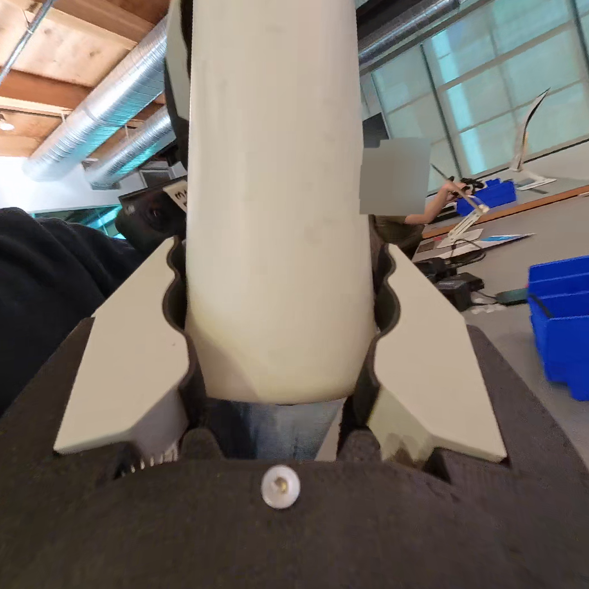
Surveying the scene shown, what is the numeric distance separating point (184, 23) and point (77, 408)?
0.214 meters

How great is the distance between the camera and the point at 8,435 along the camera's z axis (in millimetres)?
59

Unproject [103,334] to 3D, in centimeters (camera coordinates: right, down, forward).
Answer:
(-5.0, 1.0, 8.0)

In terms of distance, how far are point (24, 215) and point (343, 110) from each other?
40.1 cm

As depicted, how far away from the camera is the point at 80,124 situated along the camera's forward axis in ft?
10.642

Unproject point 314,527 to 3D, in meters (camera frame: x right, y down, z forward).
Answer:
(0.002, 0.033, 0.048)

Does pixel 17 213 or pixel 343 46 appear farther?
pixel 17 213

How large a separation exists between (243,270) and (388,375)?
0.049 meters

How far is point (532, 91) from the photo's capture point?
395.3cm

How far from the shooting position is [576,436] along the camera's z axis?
333 millimetres

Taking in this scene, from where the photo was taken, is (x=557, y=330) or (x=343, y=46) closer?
(x=343, y=46)

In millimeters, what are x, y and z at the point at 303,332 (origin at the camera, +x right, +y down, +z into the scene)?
(2, 10, 97)

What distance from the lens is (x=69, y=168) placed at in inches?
155.64

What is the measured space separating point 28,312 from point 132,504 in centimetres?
33.6

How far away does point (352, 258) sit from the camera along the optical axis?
0.102 m

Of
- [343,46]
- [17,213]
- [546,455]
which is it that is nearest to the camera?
[546,455]

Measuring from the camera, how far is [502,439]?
2.56 inches

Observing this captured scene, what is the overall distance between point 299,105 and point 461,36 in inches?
219.87

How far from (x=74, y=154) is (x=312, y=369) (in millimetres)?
4881

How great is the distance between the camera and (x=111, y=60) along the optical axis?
10.455 feet

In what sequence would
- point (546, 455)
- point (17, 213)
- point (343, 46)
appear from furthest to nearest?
1. point (17, 213)
2. point (343, 46)
3. point (546, 455)

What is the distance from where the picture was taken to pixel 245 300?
0.312ft

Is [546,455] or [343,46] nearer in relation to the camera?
[546,455]
